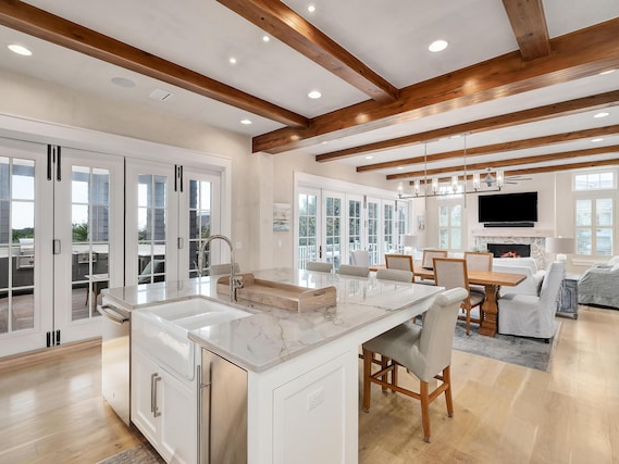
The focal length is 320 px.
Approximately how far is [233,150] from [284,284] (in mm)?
2928

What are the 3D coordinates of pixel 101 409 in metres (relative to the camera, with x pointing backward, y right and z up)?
(-2.27, -1.48, -1.26)

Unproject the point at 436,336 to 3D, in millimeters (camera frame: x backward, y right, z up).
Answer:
(-1925, 759, -623)

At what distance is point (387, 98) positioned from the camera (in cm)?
313

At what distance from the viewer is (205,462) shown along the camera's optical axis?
4.52 feet

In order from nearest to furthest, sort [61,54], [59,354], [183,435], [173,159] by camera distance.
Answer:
[183,435] < [61,54] < [59,354] < [173,159]

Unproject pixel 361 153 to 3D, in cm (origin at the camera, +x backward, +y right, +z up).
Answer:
(-538, 87, 131)

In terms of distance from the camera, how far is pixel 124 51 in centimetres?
239

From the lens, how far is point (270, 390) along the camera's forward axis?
1.14 m

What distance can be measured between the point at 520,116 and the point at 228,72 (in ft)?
10.6

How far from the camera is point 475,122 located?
404cm

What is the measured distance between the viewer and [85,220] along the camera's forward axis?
3.39 metres

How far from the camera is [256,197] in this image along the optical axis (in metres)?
4.77

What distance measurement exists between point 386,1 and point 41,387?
3.79 m

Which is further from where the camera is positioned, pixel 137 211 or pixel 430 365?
pixel 137 211

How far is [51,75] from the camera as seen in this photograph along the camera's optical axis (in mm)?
2876

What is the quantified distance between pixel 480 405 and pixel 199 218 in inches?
144

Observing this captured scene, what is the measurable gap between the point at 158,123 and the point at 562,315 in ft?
20.2

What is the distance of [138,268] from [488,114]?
4.51 metres

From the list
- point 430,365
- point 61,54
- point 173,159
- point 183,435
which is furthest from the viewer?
point 173,159

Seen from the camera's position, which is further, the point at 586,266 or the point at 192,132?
the point at 586,266

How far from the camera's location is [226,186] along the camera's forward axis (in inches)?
176

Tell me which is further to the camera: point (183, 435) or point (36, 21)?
point (36, 21)
